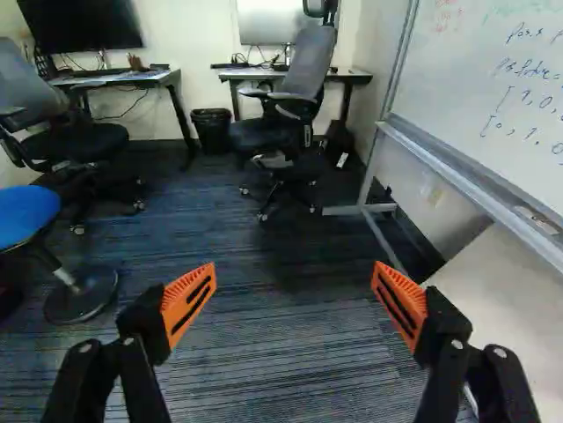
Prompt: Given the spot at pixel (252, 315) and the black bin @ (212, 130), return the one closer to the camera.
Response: The spot at pixel (252, 315)

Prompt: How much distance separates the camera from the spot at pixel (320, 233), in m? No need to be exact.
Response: Approx. 1.39 meters

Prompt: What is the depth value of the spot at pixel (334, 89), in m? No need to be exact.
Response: Approx. 2.17 meters

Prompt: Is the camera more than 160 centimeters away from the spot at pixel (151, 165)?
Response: Yes

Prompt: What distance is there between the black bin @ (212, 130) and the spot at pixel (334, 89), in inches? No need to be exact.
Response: Approx. 52 inches

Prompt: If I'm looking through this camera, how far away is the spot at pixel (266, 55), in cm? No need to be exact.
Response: Approx. 191 centimeters

